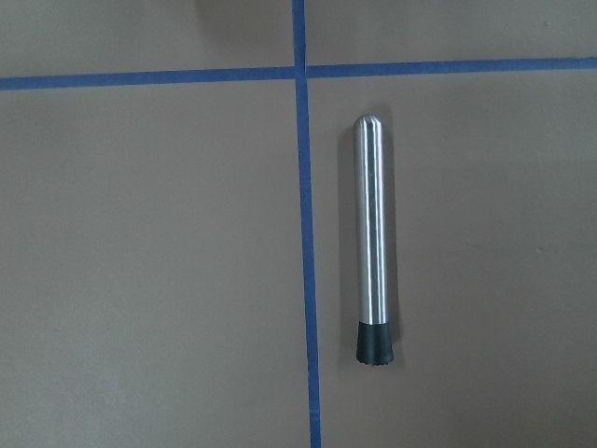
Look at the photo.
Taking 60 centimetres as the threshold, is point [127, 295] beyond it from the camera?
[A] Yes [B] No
[B] No
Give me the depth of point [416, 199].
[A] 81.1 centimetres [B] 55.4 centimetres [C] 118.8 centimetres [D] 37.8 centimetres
[D] 37.8 centimetres
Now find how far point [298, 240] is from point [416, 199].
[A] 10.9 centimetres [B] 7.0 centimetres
[A] 10.9 centimetres
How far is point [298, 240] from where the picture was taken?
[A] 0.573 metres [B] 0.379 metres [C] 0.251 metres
[B] 0.379 metres
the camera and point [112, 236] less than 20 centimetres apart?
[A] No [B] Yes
[A] No
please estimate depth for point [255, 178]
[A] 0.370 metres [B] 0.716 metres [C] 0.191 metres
[A] 0.370 metres
